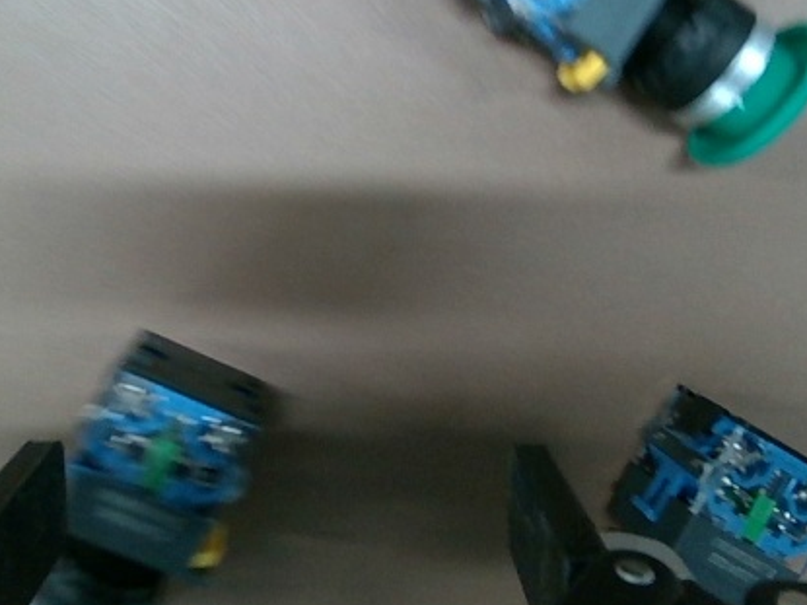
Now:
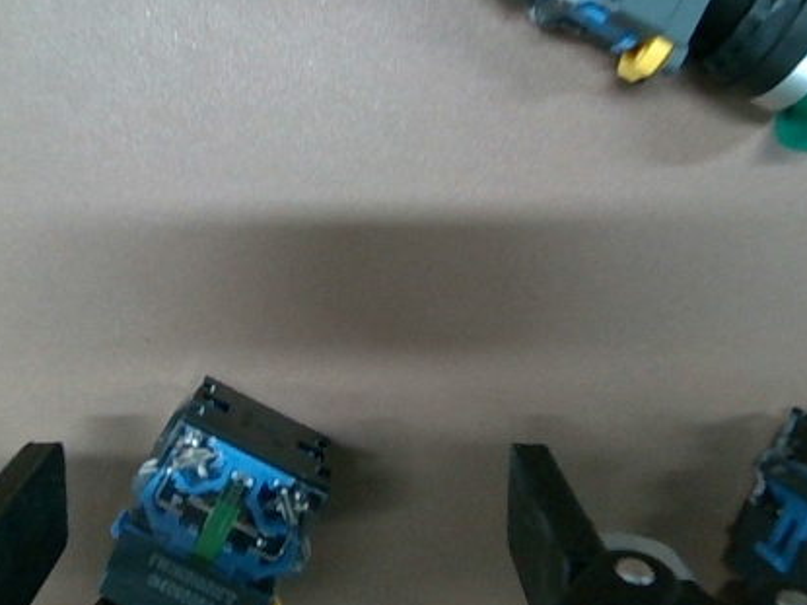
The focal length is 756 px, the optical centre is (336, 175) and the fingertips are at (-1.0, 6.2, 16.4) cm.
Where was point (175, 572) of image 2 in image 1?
[121, 503]
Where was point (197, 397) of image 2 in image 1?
[136, 348]
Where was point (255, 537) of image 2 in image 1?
[194, 469]
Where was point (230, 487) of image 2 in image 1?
[168, 425]
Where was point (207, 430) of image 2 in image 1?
[145, 376]
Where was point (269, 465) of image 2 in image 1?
[205, 405]
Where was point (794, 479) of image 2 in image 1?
[670, 445]
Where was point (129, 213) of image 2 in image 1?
[99, 167]
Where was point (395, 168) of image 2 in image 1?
[353, 146]
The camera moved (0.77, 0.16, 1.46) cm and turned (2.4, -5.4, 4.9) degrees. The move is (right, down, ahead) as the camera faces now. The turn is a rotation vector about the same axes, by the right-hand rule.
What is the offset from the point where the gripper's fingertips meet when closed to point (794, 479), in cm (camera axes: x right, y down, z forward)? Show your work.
In image 1: (670, 445)
Lens distortion: small
Without the rotation = (670, 445) rotated by (-2.4, 5.4, -4.9) degrees = (791, 461)
Parallax in y = 461 - 479 = -18 px
Pixels from centre = 461 - 175 = 286 px
Depth = (focal length × move down - pixels from centre × move ahead) / parallax = (756 × 0.16 - 286 × 1.46) / (-18) = (120.96 - 417.56) / (-18) = -296.6 / (-18) = 16.5 cm
Right of the camera = (x - centre x) × depth / focal length = (794 - 336) × 16.5 / 756 = 10.0 cm
Down from the camera = (y - centre y) × depth / focal length = (479 - 175) × 16.5 / 756 = 6.6 cm
Offset = (right, down, depth) - fingertips = (10.0, 6.6, 16.5) - (-1.0, 6.2, 16.4) = (11.0, 0.4, 0.1) cm
Between the fingers? no
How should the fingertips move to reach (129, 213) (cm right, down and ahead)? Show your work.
In image 1: (99, 167)
Lens distortion: small
Without the rotation = (99, 167) rotated by (-2.4, 5.4, -4.9) degrees = (176, 215)
Parallax in x = 176 - 129 = 47 px
Pixels from centre = 176 - 336 = -160 px
Depth = (focal length × move right - pixels from centre × move ahead) / parallax = (756 × 0.77 - (-160) × 1.46) / 47 = (582.12 - (-233.6)) / 47 = 815.72 / 47 = 17.4 cm
Right of the camera = (x - centre x) × depth / focal length = (129 - 336) × 17.4 / 756 = -4.8 cm
Down from the camera = (y - centre y) × depth / focal length = (213 - 175) × 17.4 / 756 = 0.9 cm
Offset = (right, down, depth) - fingertips = (-4.8, 0.9, 17.4) - (-1.0, 6.2, 16.4) = (-3.8, -5.3, 1.0) cm
Between the fingers? no
